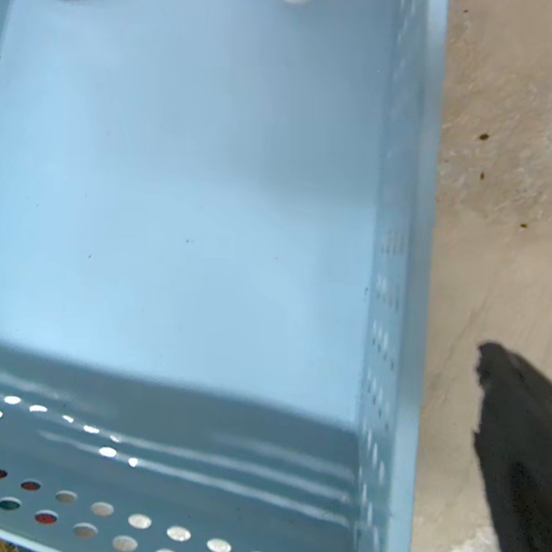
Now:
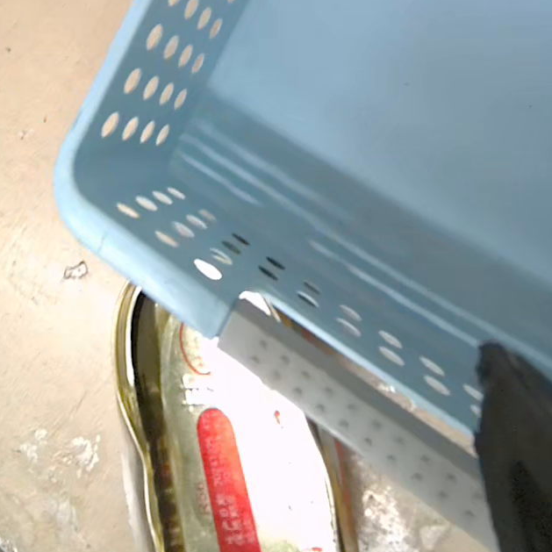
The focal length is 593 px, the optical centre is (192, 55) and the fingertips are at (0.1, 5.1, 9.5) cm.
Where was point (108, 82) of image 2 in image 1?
out of view
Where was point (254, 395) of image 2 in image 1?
out of view
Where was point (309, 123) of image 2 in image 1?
[26, 322]
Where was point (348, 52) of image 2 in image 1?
[43, 242]
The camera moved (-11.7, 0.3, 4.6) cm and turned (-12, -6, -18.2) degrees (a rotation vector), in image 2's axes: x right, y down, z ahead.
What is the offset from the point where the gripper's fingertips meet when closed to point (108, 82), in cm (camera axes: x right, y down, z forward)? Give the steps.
Match in image 1: out of view, so can't triangulate
Depth by eye ≈ 18.2 cm
Right of the camera = (x - centre x) * depth / focal length = (108 - 192) * 18.2 / 593 = -2.6 cm
Down from the camera = (y - centre y) * depth / focal length = (82 - 55) * 18.2 / 593 = 0.8 cm
Offset = (right, down, depth) - fingertips = (-2.6, 0.8, 18.2) - (0.1, 5.1, 9.5) = (-2.7, -4.3, 8.7) cm
Between the fingers? no
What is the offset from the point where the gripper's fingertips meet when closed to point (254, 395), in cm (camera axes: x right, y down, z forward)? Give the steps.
Match in image 1: out of view, so can't triangulate
Depth by eye ≈ 19.8 cm
Right of the camera ≈ 2.1 cm
Down from the camera ≈ 10.6 cm
Offset = (right, down, depth) - fingertips = (2.1, 10.6, 19.8) - (0.1, 5.1, 9.5) = (2.0, 5.5, 10.3) cm
Between the fingers? no
